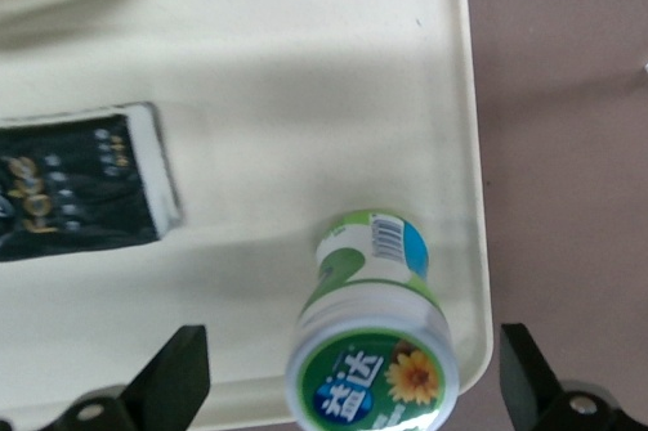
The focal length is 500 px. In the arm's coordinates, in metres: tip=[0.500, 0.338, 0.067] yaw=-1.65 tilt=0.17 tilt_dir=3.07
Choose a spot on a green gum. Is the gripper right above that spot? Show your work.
Green gum: pixel (372, 344)
Spot straight below the gripper: (358, 329)
Gap right in the image ≈ 0.005 m
Gap up in the image ≈ 0.001 m
Image right, in the arm's axes = (cos(yaw), sin(yaw)) = (cos(-1.65), sin(-1.65)) = (-0.079, -0.997)
Image up, in the arm's axes = (-sin(yaw), cos(yaw)) = (0.997, -0.079)
Move = gap right * image right + gap up * image up = 0.005 * (-0.079, -0.997) + 0.001 * (0.997, -0.079) = (0.001, -0.005) m
New position = tip + move = (0.500, 0.338) + (0.001, -0.005) = (0.501, 0.333) m
Length of the move = sqrt(0.001^2 + (-0.005)^2) = 0.005 m
Lined up (within 0.02 m)? 0.005 < 0.02, so yes
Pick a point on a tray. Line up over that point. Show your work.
Tray: pixel (295, 43)
Spot straight below the gripper: (358, 329)
Gap right in the image ≈ -0.027 m
Gap up in the image ≈ 0.083 m
Image right, in the arm's axes = (cos(yaw), sin(yaw)) = (cos(-1.65), sin(-1.65)) = (-0.079, -0.997)
Image up, in the arm's axes = (-sin(yaw), cos(yaw)) = (0.997, -0.079)
Move = gap right * image right + gap up * image up = -0.027 * (-0.079, -0.997) + 0.083 * (0.997, -0.079) = (0.085, 0.020) m
New position = tip + move = (0.500, 0.338) + (0.085, 0.020) = (0.585, 0.358) m
Length of the move = sqrt(0.085^2 + 0.020^2) = 0.087 m
Lined up before moving (within 0.02 m)? 0.087 >= 0.02, so no
